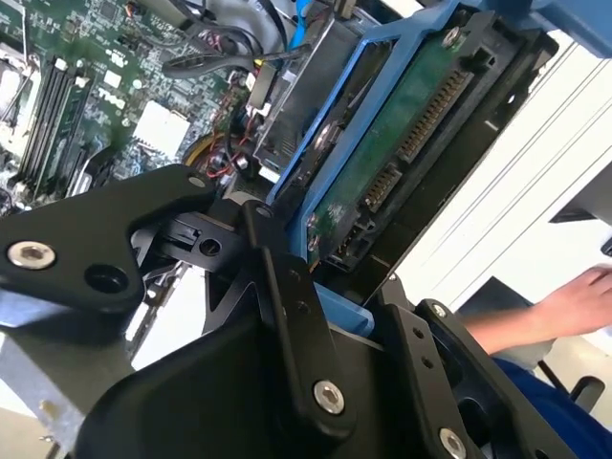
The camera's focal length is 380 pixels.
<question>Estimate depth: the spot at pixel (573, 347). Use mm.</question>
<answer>approx. 2079 millimetres</answer>
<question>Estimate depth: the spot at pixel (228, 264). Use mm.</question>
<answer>approx. 114 millimetres</answer>
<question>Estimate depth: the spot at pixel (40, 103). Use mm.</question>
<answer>approx. 376 millimetres</answer>
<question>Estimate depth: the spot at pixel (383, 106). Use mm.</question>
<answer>approx. 124 millimetres</answer>
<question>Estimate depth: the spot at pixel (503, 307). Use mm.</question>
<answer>approx. 744 millimetres</answer>
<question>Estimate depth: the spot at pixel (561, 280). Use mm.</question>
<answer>approx. 640 millimetres</answer>
